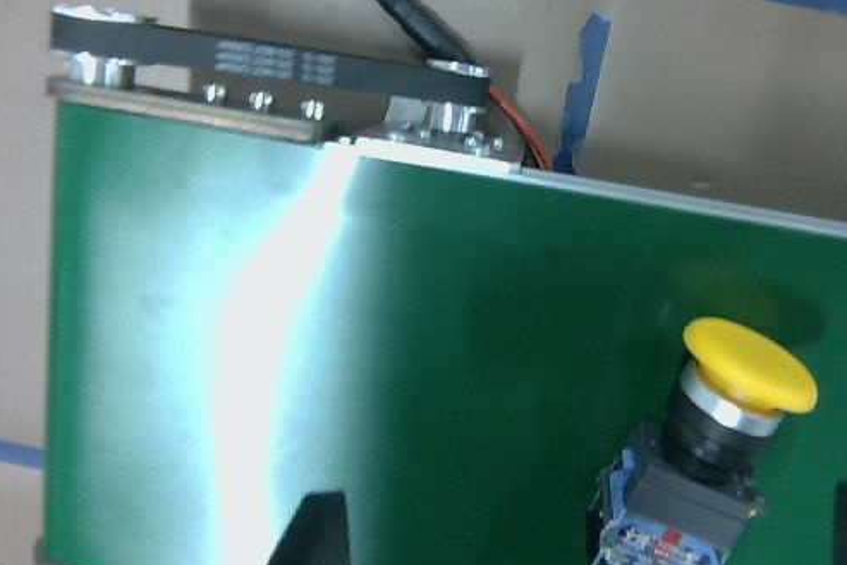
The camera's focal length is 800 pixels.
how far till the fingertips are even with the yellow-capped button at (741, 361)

2.1 inches

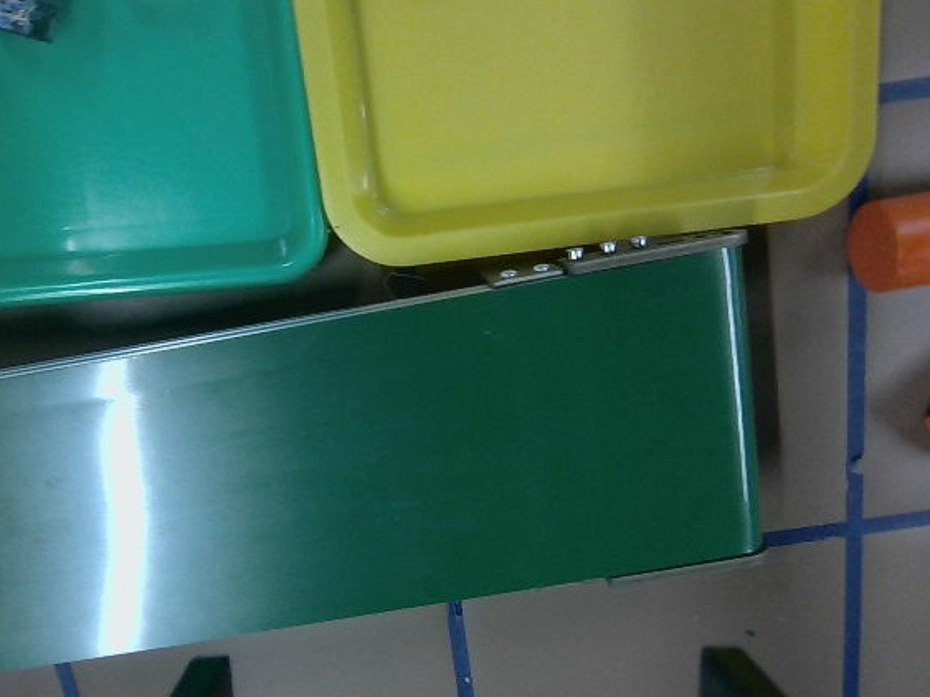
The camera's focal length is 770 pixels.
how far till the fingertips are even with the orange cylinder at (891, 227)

9.0 inches

